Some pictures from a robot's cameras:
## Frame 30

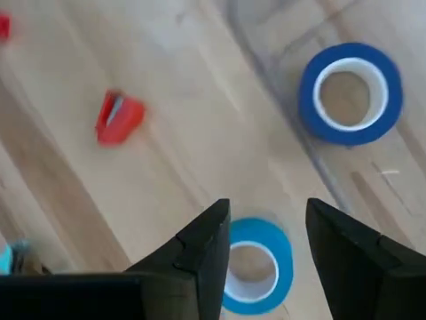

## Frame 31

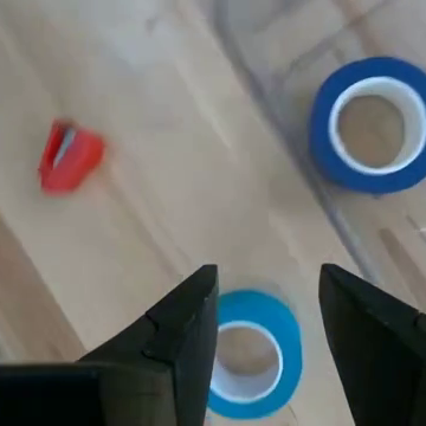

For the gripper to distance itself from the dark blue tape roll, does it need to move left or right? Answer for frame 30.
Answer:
left
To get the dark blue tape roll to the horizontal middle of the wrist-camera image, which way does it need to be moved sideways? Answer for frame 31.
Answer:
left
